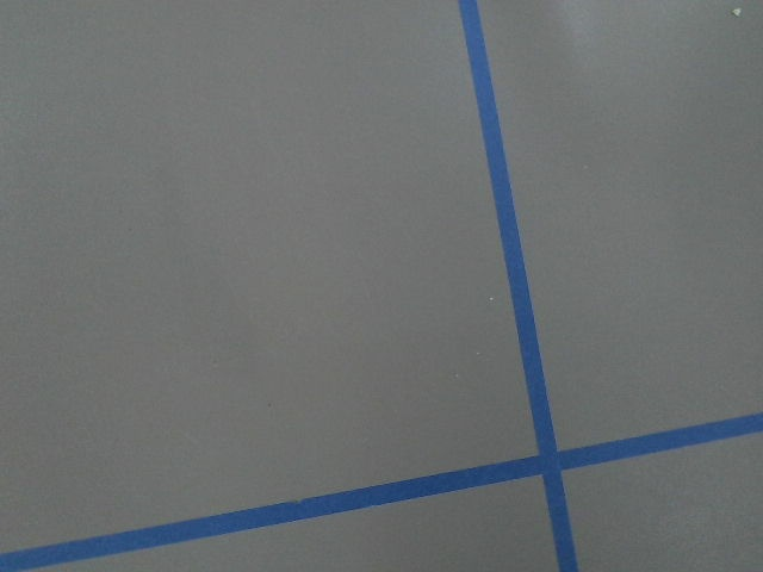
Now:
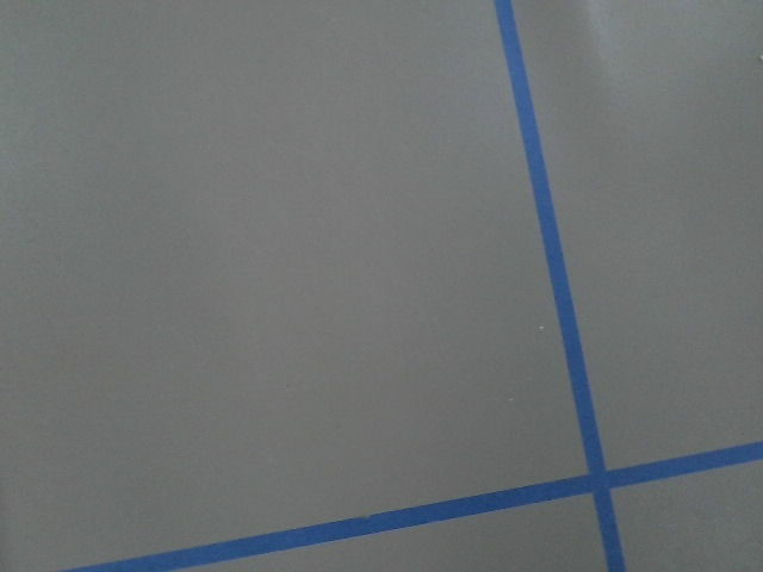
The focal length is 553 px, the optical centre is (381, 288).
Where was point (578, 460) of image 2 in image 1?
[528, 440]
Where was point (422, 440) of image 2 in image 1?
[360, 419]
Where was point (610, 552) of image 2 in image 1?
[561, 537]
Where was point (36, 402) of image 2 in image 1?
out of view
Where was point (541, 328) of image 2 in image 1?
[491, 298]
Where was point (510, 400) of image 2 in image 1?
[456, 376]
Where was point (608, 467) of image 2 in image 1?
[560, 448]
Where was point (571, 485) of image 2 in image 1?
[520, 467]
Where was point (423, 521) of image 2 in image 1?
[360, 505]
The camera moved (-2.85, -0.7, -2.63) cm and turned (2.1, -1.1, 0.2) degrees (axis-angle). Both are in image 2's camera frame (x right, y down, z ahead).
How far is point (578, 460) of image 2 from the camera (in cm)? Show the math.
Match in image 1: (528, 440)
Lens distortion: small
With the camera's turn undone = (528, 440) rotated by (-2.1, 1.1, -0.2) degrees = (542, 462)
Parallax in x = 542 - 578 = -36 px
Pixels from centre = 542 - 381 = 161 px
Depth = (focal length × move right - pixels from centre × move ahead) / parallax = (553 × (-2.85) - 161 × (-2.63)) / (-36) = (-1576.05 - (-423.43)) / (-36) = -1152.62 / (-36) = 32.0 cm
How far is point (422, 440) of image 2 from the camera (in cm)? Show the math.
Match in image 1: (360, 419)
Lens distortion: small
With the camera's turn undone = (360, 419) rotated by (-2.1, 1.1, -0.2) degrees = (371, 441)
Parallax in x = 371 - 422 = -51 px
Pixels from centre = 371 - 381 = -10 px
Depth = (focal length × move right - pixels from centre × move ahead) / parallax = (553 × (-2.85) - (-10) × (-2.63)) / (-51) = (-1576.05 - 26.3) / (-51) = -1602.35 / (-51) = 31.4 cm
